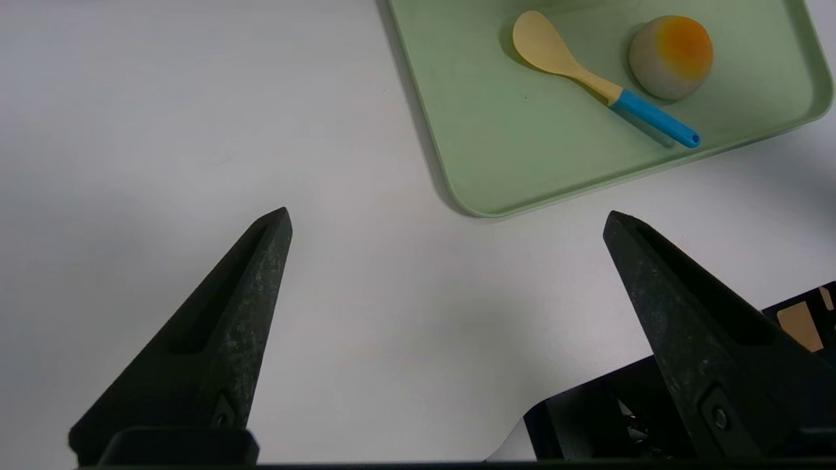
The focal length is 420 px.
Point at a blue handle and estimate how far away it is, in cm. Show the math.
Location: (631, 103)
Opposite edges: (619, 98), (701, 141)
Size in the image = sqrt((701 - 619)**2 + (141 - 98)**2) = 93 px
Real size ~ 7.6 cm
Distance = focal length * real size / size in the image = 420 * 7.6 / 93 = 34.3 cm
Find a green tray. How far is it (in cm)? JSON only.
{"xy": [535, 145], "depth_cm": 33.3}
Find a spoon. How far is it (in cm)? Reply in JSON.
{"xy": [538, 43], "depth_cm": 33.4}
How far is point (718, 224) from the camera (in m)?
0.36
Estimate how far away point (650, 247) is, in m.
0.10
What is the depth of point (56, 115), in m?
0.28
